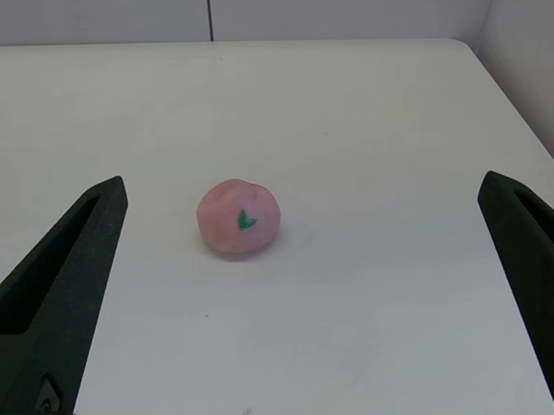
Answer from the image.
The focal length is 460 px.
Between pixel (402, 11) and pixel (552, 295), the one lying at greater depth is pixel (402, 11).
Pixel (511, 22) lies at roughly 23.3 inches from the camera.
By my estimate, pixel (217, 388) is 10.5 inches from the camera.
In the real scene, pixel (371, 132) and pixel (511, 22) are separated by 10.8 inches, point to point.
Of pixel (350, 1) and pixel (534, 177), the lower depth value goes to pixel (534, 177).
The real-world distance between pixel (217, 388) and pixel (402, 11) is approximately 22.9 inches.
From the viewpoint of this photo, pixel (371, 132) is 19.0 inches away.
